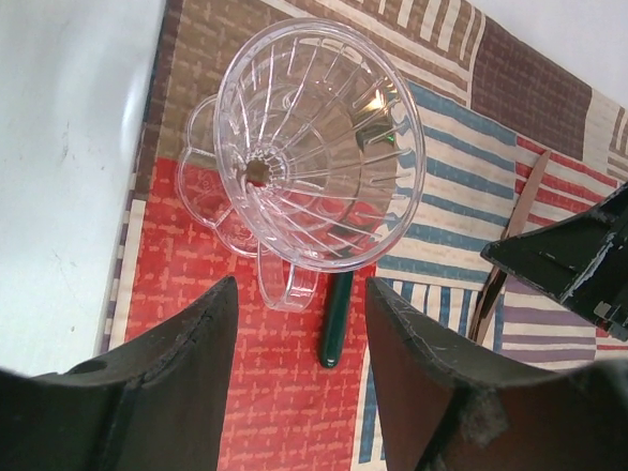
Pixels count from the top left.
Judge whether the spot at pixel <610, 101> lies more than 30 centimetres away from the camera. Yes.
Depth of the spot at pixel <232, 1> from the viewer? Spell it out. Twenty-four centimetres.
Checking: how far is the spot at pixel <502, 234> from my camera right now? Spell it out. Thirty-seven centimetres.
